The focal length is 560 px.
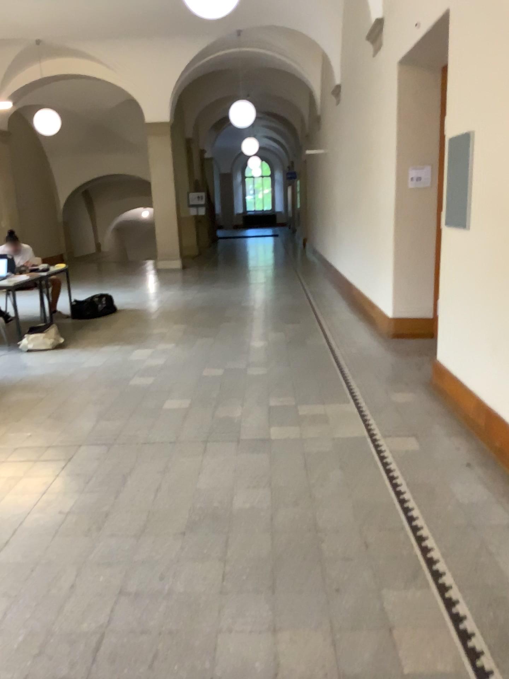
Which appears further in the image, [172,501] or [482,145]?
[482,145]

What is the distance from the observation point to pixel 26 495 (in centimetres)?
291

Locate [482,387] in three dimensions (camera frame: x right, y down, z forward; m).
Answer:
(1.41, 0.34, 3.43)

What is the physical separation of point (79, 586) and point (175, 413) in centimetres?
185

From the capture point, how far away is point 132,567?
2.31 meters

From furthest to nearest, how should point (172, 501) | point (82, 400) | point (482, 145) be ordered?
1. point (82, 400)
2. point (482, 145)
3. point (172, 501)

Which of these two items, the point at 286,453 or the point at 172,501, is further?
the point at 286,453

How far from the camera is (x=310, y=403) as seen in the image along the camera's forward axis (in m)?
4.11

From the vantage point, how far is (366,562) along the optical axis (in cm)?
229

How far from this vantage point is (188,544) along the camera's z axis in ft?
8.05

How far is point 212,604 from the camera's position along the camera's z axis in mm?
2082

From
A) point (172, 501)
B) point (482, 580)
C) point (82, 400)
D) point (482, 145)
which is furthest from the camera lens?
point (82, 400)

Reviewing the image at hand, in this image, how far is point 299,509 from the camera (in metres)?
2.70

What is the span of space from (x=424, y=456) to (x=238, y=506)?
117cm

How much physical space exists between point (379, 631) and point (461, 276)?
2.46m

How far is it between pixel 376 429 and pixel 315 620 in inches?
69.8

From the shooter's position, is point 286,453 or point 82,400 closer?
point 286,453

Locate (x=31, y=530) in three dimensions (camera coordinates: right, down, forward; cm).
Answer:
(-103, 92, 259)

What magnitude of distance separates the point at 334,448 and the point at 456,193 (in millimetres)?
1837

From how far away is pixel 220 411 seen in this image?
158 inches

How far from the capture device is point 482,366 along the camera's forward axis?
3412 millimetres

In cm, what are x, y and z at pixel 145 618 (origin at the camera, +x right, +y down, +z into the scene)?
(-39, 104, 203)

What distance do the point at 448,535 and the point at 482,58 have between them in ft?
8.64
